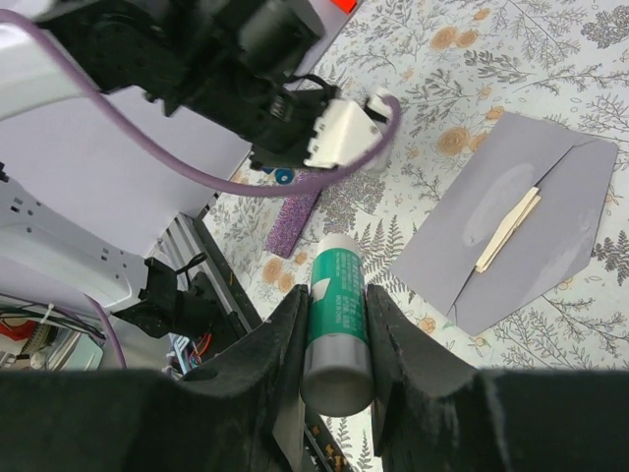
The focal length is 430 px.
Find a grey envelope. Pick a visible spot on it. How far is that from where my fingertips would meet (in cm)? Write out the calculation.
Where the fingertips would meet: pixel (338, 293), depth ≈ 14.9 cm
Grey envelope: pixel (532, 152), depth ≈ 43.2 cm
Forward = object depth - fingertip depth = 43.2 - 14.9 = 28.3 cm
Right of the fingertips ≈ 19.6 cm
Down from the fingertips ≈ -10.8 cm
Total distance = √(forward² + right² + down²) = √(28.3² + 19.6² + (-10.8)²) = 36.1 cm
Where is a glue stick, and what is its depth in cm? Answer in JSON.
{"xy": [338, 381], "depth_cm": 10.8}
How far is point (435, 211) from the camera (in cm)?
47.8
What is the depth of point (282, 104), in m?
0.363
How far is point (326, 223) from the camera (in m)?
0.584
